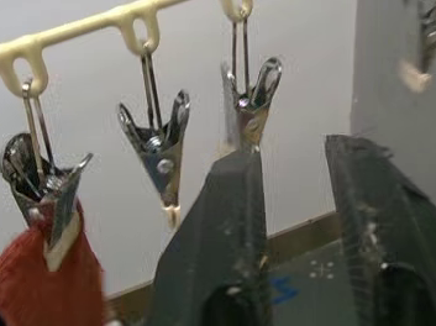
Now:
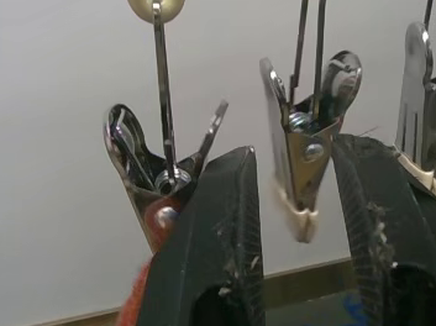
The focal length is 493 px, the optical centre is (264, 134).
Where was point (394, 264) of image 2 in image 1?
on the gripper
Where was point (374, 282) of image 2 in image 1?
on the gripper
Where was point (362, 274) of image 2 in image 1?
on the gripper
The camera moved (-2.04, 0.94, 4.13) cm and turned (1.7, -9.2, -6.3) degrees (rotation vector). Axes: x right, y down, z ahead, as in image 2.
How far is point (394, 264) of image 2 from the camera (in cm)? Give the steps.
In image 1: it moves with the camera, so can't triangulate
Depth by eye ≈ 6.6 cm
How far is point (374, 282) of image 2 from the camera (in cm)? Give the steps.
In image 1: it moves with the camera, so can't triangulate
Depth by eye ≈ 6.8 cm
